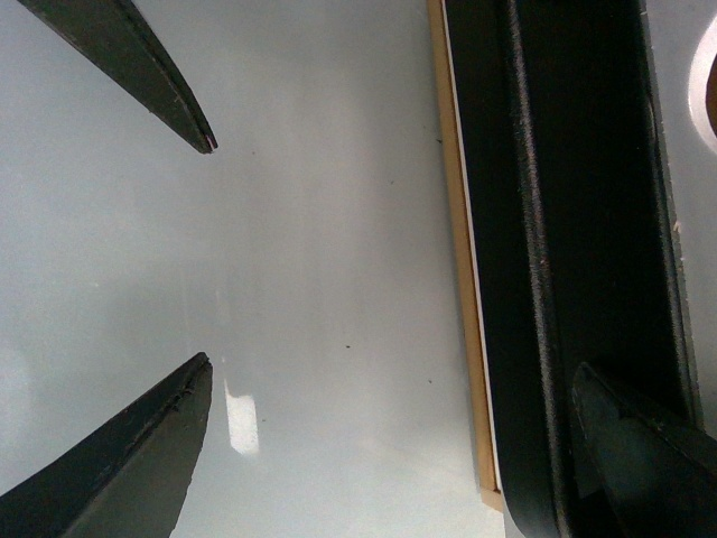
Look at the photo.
[INFO] the spot at (653,489) depth estimate (mm): 78
[INFO] greater camera distance (the spot at (571,469), the spot at (252,319)): spot at (252,319)
[INFO] depth reading for the spot at (384,178) (mm): 268
